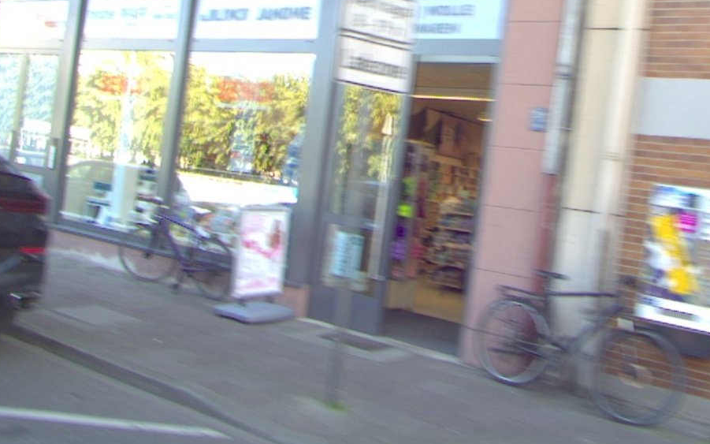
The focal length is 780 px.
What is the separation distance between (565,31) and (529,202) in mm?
1478

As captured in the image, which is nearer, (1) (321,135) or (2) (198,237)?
(1) (321,135)

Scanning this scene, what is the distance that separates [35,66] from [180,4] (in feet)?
10.5

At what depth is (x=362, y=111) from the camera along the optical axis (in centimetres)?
1272

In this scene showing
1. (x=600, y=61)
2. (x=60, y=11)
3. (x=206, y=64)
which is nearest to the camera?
(x=600, y=61)

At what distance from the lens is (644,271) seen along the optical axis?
241 inches

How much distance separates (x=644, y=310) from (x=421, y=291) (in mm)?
5821

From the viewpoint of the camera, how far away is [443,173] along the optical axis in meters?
16.2

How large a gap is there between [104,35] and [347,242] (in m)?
5.22

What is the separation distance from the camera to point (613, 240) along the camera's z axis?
6.30 m

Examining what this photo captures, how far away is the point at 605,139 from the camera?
6345mm

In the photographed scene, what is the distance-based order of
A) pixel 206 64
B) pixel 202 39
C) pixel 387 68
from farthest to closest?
1. pixel 206 64
2. pixel 202 39
3. pixel 387 68

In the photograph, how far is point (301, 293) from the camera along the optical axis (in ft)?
27.5

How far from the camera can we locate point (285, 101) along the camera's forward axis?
532 inches

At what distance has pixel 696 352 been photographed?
560 cm

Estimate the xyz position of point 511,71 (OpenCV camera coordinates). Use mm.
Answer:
(1426, -1316, 6920)

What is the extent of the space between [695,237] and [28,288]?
4900mm

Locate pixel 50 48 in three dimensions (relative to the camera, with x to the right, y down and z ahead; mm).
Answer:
(-4413, -2443, 11851)

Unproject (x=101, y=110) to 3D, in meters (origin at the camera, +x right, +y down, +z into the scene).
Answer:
(-3.72, -1.60, 11.98)

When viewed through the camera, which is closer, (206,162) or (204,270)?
(204,270)

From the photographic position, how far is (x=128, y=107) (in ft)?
36.0

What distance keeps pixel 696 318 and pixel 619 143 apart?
4.91ft

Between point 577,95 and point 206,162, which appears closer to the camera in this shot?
point 577,95
